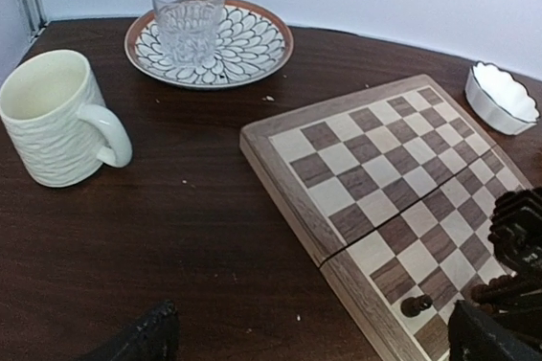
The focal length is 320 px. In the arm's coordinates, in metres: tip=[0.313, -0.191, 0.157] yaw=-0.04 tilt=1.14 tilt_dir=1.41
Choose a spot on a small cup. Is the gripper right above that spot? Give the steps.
Small cup: at (191, 5)
Where the gripper would land: (264, 356)
Gap right in the picture ≈ -0.118 m
Gap up in the picture ≈ 0.283 m
Picture right, in the arm's axes = (cos(yaw), sin(yaw)) = (cos(-0.04), sin(-0.04)) = (0.999, -0.040)
Picture up, in the arm's axes = (-sin(yaw), cos(yaw)) = (0.040, 0.999)
Move = gap right * picture right + gap up * picture up = -0.118 * (0.999, -0.040) + 0.283 * (0.040, 0.999) = (-0.107, 0.287) m
Goal = tip + move = (0.313, -0.191) + (-0.107, 0.287) = (0.206, 0.096) m
Length of the move = sqrt((-0.107)^2 + 0.287^2) = 0.306 m
Lined up (within 0.02 m)? 0.306 >= 0.02, so no
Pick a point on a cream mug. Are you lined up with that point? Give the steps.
Cream mug: at (64, 132)
Where the gripper would land: (264, 356)
Gap right in the picture ≈ -0.180 m
Gap up in the picture ≈ 0.121 m
Picture right, in the arm's axes = (cos(yaw), sin(yaw)) = (cos(-0.04), sin(-0.04)) = (0.999, -0.040)
Picture up, in the arm's axes = (-sin(yaw), cos(yaw)) = (0.040, 0.999)
Move = gap right * picture right + gap up * picture up = -0.180 * (0.999, -0.040) + 0.121 * (0.040, 0.999) = (-0.175, 0.128) m
Goal = tip + move = (0.313, -0.191) + (-0.175, 0.128) = (0.138, -0.063) m
Length of the move = sqrt((-0.175)^2 + 0.128^2) = 0.217 m
Lined up (within 0.02 m)? 0.217 >= 0.02, so no
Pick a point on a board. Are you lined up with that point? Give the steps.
Board: at (383, 175)
Where the gripper would land: (264, 356)
Gap right in the picture ≈ 0.095 m
Gap up in the picture ≈ 0.160 m
Picture right, in the arm's axes = (cos(yaw), sin(yaw)) = (cos(-0.04), sin(-0.04)) = (0.999, -0.040)
Picture up, in the arm's axes = (-sin(yaw), cos(yaw)) = (0.040, 0.999)
Move = gap right * picture right + gap up * picture up = 0.095 * (0.999, -0.040) + 0.160 * (0.040, 0.999) = (0.101, 0.156) m
Goal = tip + move = (0.313, -0.191) + (0.101, 0.156) = (0.414, -0.035) m
Length of the move = sqrt(0.101^2 + 0.156^2) = 0.186 m
Lined up (within 0.02 m)? 0.186 >= 0.02, so no
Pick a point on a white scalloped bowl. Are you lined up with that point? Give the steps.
White scalloped bowl: at (493, 108)
Where the gripper would land: (264, 356)
Gap right in the picture ≈ 0.291 m
Gap up in the picture ≈ 0.303 m
Picture right, in the arm's axes = (cos(yaw), sin(yaw)) = (cos(-0.04), sin(-0.04)) = (0.999, -0.040)
Picture up, in the arm's axes = (-sin(yaw), cos(yaw)) = (0.040, 0.999)
Move = gap right * picture right + gap up * picture up = 0.291 * (0.999, -0.040) + 0.303 * (0.040, 0.999) = (0.303, 0.291) m
Goal = tip + move = (0.313, -0.191) + (0.303, 0.291) = (0.616, 0.100) m
Length of the move = sqrt(0.303^2 + 0.291^2) = 0.420 m
Lined up (within 0.02 m)? 0.420 >= 0.02, so no
